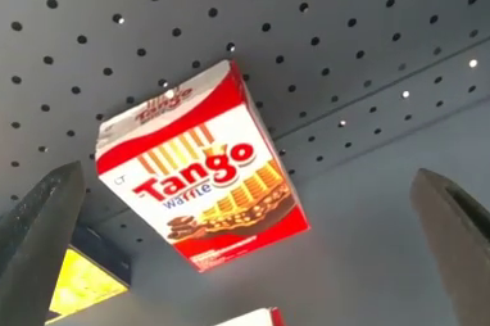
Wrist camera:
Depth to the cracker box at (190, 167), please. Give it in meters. 0.260 m
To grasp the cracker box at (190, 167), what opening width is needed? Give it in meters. 0.100 m
